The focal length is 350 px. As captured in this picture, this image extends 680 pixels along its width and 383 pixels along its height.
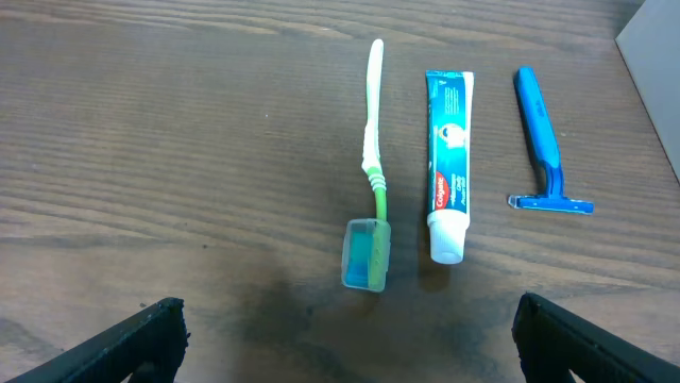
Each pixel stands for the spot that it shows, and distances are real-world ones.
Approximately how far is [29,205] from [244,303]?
151 millimetres

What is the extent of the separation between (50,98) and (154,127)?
8.9cm

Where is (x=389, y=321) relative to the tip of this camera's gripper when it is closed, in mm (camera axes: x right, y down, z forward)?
(25, 31, 77)

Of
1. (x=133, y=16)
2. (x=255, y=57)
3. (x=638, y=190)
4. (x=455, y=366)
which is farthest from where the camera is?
(x=133, y=16)

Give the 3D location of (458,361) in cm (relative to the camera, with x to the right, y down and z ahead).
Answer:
(5.5, 8.0, 16.3)

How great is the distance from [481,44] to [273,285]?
236 millimetres

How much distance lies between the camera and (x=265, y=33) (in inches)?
10.99

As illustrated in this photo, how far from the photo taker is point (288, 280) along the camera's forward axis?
0.183 m

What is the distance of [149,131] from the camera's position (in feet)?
0.763

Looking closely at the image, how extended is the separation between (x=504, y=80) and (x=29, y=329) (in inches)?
12.77

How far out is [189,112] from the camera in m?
0.240

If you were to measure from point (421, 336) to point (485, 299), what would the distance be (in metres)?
0.039

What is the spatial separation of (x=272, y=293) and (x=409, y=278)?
0.238 feet

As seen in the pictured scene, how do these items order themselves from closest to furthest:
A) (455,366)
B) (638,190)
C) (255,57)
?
(455,366) → (638,190) → (255,57)

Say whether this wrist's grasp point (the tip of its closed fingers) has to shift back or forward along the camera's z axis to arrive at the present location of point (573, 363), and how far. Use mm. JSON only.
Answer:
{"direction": "back", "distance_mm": 34}

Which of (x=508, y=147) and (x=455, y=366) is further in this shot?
(x=508, y=147)

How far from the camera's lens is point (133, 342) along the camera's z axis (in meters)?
0.073

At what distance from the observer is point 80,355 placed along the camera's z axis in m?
0.062

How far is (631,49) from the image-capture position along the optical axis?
0.824 ft

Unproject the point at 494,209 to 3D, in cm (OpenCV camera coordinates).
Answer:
(8.9, 1.0, 20.1)

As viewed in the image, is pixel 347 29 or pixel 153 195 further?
pixel 347 29

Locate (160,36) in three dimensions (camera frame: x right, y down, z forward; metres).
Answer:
(-0.148, -0.127, 0.280)

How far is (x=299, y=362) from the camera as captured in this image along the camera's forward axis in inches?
6.46

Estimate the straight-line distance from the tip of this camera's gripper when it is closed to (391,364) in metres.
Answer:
0.086

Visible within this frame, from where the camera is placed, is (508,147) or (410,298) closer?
(410,298)

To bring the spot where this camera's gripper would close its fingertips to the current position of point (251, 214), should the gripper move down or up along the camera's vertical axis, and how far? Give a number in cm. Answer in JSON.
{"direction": "up", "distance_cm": 2.1}

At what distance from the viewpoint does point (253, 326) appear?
0.566 feet
